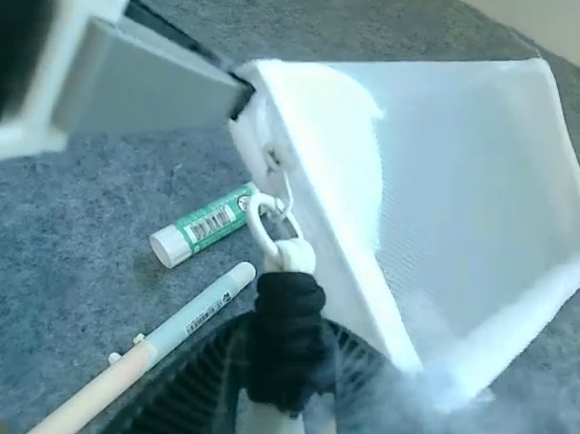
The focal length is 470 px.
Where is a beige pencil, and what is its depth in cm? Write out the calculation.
Position in the image: (61, 415)
Opposite edges: (107, 366), (126, 388)
Size in the image = √((126 − 107)² + (388 − 366)²) = 29 px
Physical size ≈ 1.2 cm
Depth = focal length × physical size / size in the image = 470 × 1.2 / 29 = 19.4 cm
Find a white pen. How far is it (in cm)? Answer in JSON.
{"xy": [192, 310], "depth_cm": 22.7}
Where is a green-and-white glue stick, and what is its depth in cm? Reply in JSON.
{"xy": [209, 226], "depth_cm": 25.6}
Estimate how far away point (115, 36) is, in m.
0.101
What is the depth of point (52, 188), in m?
0.276
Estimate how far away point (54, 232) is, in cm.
25.5
